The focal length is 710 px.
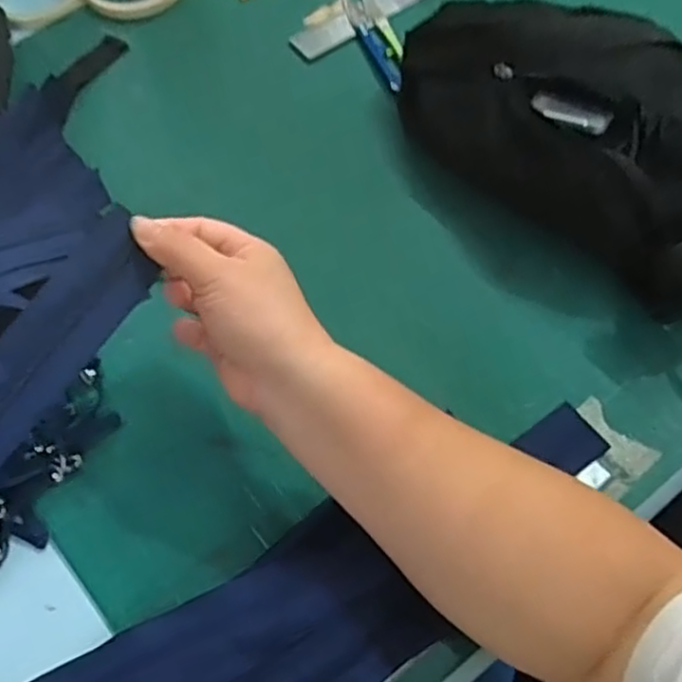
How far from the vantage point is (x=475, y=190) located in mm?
525

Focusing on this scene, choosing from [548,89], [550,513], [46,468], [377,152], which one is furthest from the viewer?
[377,152]

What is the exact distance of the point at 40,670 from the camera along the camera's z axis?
0.38 meters

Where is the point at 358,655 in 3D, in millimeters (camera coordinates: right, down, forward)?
(9, 173, 369)

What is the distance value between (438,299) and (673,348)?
6.11 inches

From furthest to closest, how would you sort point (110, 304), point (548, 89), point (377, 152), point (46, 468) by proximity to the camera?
point (377, 152), point (548, 89), point (46, 468), point (110, 304)

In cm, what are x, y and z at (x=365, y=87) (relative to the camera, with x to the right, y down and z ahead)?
(1.8, -19.0, 58.3)

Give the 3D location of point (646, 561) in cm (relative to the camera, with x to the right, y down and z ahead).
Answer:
(14.5, 10.6, 33.1)

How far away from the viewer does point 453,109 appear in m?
0.52

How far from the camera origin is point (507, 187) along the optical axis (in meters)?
0.51

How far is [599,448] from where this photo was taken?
441 millimetres

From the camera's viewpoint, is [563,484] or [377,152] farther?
[377,152]

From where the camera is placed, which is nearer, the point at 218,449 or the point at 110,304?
the point at 110,304

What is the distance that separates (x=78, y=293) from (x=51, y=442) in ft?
0.38

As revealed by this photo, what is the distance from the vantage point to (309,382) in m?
0.34

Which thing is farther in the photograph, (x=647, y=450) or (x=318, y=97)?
(x=318, y=97)

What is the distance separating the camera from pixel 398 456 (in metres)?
0.34

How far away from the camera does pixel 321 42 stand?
61.4 centimetres

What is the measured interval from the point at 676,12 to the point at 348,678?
671 millimetres

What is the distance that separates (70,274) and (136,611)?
0.626 ft

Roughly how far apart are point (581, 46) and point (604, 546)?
342 mm

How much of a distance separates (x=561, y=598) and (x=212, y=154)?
0.41 m

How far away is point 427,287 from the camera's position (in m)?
0.50
